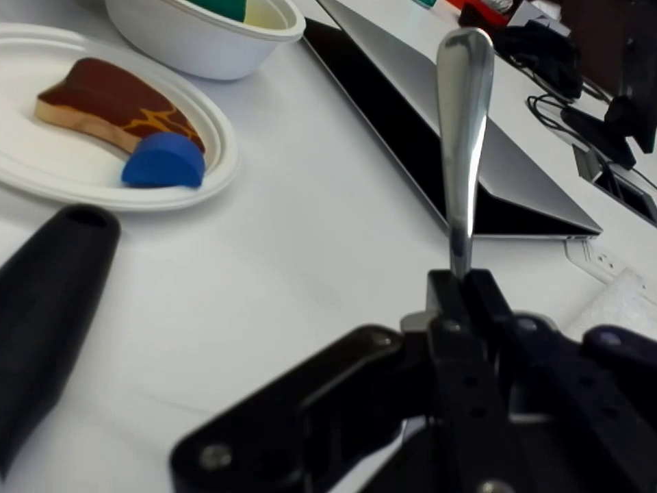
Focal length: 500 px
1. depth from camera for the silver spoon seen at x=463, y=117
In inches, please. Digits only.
6.6
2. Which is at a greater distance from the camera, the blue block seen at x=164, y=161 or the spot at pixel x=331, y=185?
spot at pixel x=331, y=185
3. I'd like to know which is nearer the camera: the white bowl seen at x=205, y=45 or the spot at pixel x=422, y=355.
spot at pixel x=422, y=355
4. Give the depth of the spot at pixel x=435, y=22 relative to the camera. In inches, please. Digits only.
40.8
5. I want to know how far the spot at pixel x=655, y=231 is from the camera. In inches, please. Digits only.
26.8
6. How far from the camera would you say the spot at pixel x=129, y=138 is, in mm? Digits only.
272
